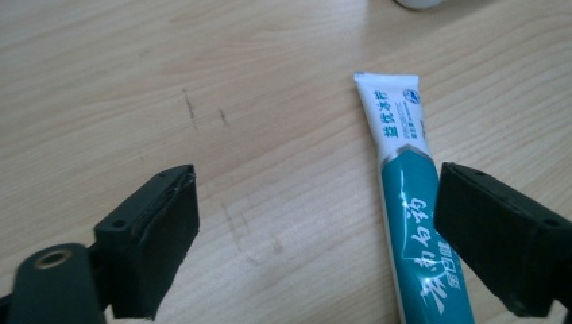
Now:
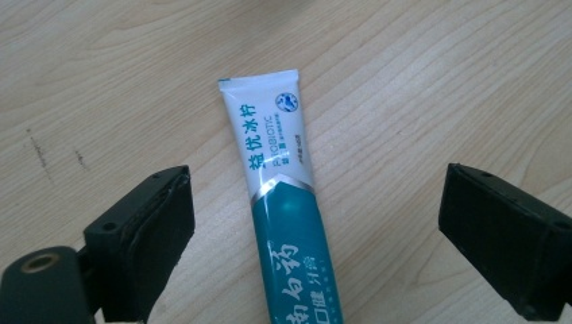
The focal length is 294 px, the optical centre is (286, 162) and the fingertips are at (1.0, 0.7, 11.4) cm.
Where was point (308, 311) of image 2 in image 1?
[435, 258]
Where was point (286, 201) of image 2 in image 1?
[415, 165]
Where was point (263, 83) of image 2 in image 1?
[390, 81]
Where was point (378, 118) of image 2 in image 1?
[486, 123]
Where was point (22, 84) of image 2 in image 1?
[185, 57]
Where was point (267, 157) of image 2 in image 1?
[399, 130]
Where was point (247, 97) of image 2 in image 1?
[378, 88]
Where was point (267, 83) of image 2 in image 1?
[393, 82]
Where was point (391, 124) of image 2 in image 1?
[498, 130]
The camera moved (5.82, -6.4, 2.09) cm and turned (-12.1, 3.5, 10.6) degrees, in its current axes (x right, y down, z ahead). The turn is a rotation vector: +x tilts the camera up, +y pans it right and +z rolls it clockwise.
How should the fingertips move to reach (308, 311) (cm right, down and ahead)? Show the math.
Match in image 1: (435, 258)
Lens distortion: small
Corrected for the turn = (435, 258) rotated by (12.1, -3.5, -10.6) degrees = (417, 166)
Disparity in y = 166 − 311 = -145 px
Pixels from centre = 166 − 162 = 4 px
Depth = (focal length × move down − pixels from centre × move ahead) / disparity = (294 × (-6.4) − 4 × 2.09) / (-145) = (-1881.6 − 8.36) / (-145) = -1889.96 / (-145) = 13.0 cm
Right of the camera = (x − centre x) × depth / focal length = (308 − 286) × 13.0 / 294 = 1.0 cm
Down from the camera = (y − centre y) × depth / focal length = (311 − 162) × 13.0 / 294 = 6.6 cm
Offset = (right, down, depth) − fingertips = (1.0, 6.6, 13.0) − (1.0, 0.7, 11.4) = (0.0, 5.9, 1.6) cm
Between the fingers? no
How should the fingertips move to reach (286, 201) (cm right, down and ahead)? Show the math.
Match in image 1: (415, 165)
Lens distortion: small
Corrected for the turn = (415, 165) rotated by (12.1, -3.5, -10.6) degrees = (390, 81)
Disparity in y = 81 − 201 = -120 px
Pixels from centre = 81 − 162 = -81 px
Depth = (focal length × move down − pixels from centre × move ahead) / disparity = (294 × (-6.4) − (-81) × 2.09) / (-120) = (-1881.6 − (-169.29)) / (-120) = -1712.31 / (-120) = 14.3 cm
Right of the camera = (x − centre x) × depth / focal length = (286 − 286) × 14.3 / 294 = 0.0 cm
Down from the camera = (y − centre y) × depth / focal length = (201 − 162) × 14.3 / 294 = 1.9 cm
Offset = (right, down, depth) − fingertips = (0.0, 1.9, 14.3) − (1.0, 0.7, 11.4) = (-1.0, 1.2, 2.9) cm
Between the fingers? no
